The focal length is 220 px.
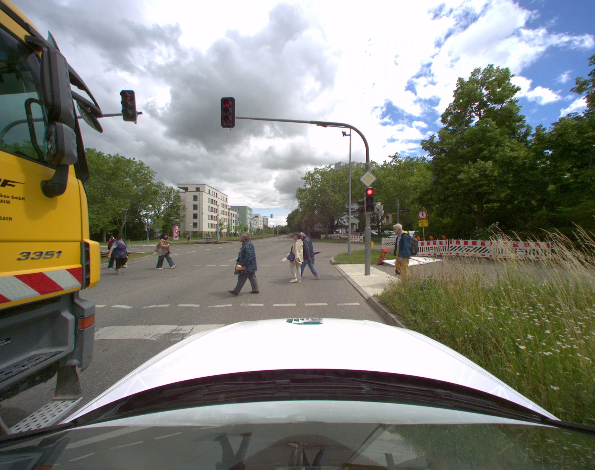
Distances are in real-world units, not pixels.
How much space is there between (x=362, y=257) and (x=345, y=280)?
20.0ft

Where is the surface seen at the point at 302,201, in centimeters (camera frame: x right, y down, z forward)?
(21, -613, 4314)

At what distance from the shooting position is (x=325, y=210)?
45.3 metres

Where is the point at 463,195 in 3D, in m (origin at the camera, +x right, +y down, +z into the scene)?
(10.02, -2.31, 13.78)

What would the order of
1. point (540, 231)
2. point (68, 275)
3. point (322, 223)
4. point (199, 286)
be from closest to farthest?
point (68, 275), point (199, 286), point (540, 231), point (322, 223)

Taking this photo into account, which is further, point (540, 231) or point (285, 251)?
point (285, 251)

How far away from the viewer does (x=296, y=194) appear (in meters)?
44.4

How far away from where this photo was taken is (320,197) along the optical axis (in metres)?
42.8

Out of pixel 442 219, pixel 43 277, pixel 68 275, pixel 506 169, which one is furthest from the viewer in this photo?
pixel 442 219

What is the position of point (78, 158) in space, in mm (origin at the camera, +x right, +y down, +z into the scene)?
(-1407, -472, 1405)

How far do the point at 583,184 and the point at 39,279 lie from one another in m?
19.3

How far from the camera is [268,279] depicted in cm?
760

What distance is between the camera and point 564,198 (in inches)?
442

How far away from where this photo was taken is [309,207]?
140 ft

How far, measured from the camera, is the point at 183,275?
27.5 ft

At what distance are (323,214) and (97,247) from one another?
49.2 m

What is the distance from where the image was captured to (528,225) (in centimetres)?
1206

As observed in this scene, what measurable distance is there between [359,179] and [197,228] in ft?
240

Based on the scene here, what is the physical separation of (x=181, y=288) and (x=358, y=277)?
18.2 ft

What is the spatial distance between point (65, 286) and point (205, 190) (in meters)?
79.0

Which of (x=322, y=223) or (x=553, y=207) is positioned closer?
(x=553, y=207)

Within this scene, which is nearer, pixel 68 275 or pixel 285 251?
pixel 68 275

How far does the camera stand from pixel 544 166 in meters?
13.2
